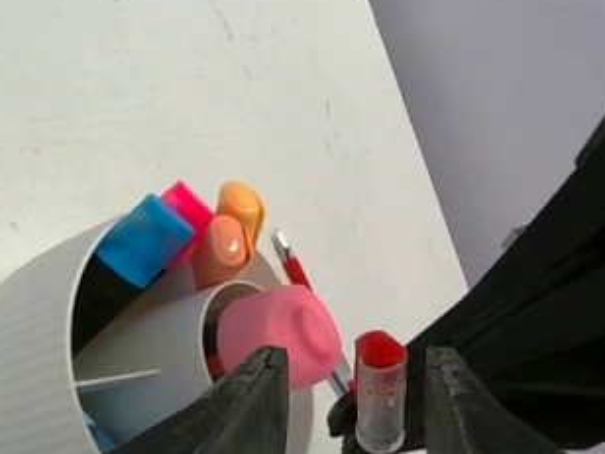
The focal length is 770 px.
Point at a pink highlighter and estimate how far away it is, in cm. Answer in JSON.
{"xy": [285, 317], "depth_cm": 30.2}
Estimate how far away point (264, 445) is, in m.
0.125
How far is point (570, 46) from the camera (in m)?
0.807
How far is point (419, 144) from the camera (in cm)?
90.0
